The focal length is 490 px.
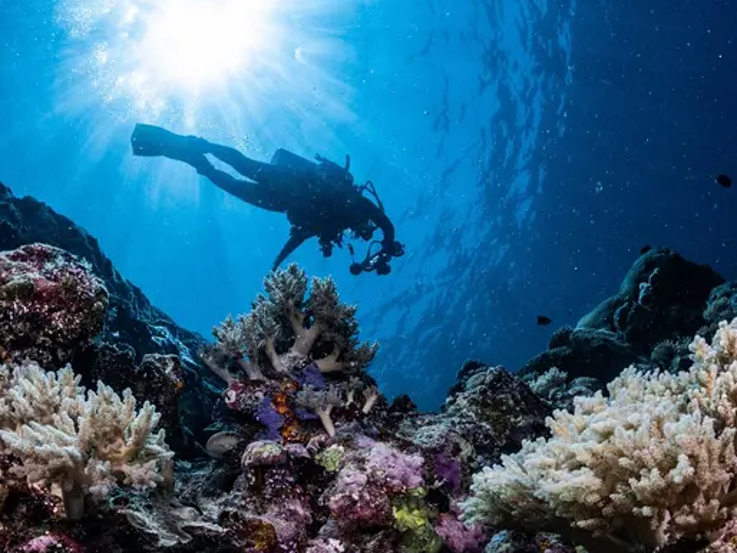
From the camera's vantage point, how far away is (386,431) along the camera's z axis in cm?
438

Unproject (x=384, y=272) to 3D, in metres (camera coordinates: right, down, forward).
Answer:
(0.44, -0.09, 13.13)

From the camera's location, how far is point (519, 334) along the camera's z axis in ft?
230

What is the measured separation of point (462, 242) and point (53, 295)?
54.0 metres

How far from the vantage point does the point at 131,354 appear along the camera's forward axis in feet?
20.2

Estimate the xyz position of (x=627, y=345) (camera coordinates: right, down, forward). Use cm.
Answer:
(693, 187, 1320)

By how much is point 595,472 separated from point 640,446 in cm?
24

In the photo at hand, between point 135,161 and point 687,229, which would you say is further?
point 687,229

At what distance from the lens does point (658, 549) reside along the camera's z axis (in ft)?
7.15

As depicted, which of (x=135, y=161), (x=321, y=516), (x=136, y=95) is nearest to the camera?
(x=321, y=516)

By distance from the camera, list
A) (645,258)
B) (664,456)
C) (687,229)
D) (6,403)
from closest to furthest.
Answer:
(664,456) → (6,403) → (645,258) → (687,229)

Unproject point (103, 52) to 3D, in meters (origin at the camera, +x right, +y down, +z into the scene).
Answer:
(-18.61, -15.78, 34.45)

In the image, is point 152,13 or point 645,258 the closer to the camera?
point 645,258

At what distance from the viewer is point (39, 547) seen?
2.45m

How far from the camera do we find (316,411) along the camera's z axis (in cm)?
465

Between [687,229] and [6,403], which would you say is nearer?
[6,403]

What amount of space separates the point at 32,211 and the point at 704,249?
221ft

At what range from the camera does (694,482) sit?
195 centimetres

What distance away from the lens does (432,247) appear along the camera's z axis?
189 ft

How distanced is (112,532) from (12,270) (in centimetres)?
295

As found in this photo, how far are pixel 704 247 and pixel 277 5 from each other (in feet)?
182

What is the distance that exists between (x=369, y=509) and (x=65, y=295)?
3327 mm

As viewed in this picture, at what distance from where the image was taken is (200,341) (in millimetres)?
15481
